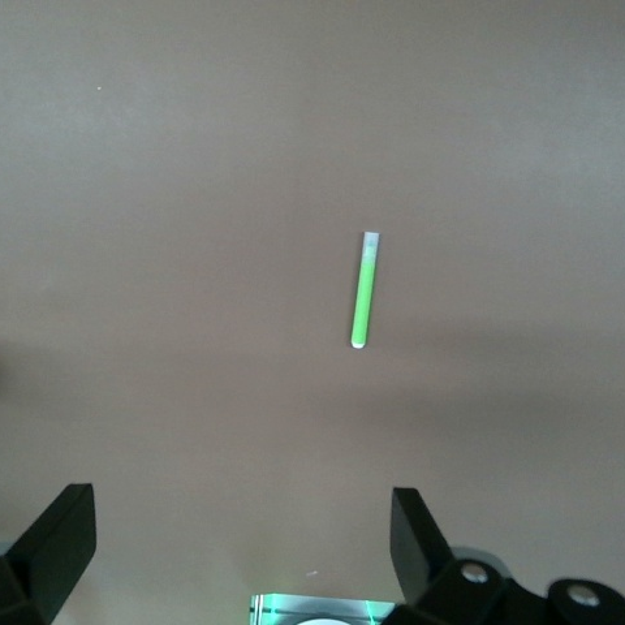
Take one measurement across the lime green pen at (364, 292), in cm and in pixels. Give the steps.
True size ≈ 13.0 cm
Edges: (357, 348), (372, 232)
Size in the image = √((372 - 357)² + (348 - 232)²) = 117 px
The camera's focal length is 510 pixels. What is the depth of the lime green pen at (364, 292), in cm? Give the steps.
Depth = focal length × true size / size in the image = 510 × 13.0 / 117 = 56.7 cm
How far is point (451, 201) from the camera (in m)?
0.540
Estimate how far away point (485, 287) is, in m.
0.560
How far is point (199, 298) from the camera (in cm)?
57.3
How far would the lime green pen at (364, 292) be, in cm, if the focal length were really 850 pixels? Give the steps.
Depth = focal length × true size / size in the image = 850 × 13.0 / 117 = 94.4 cm
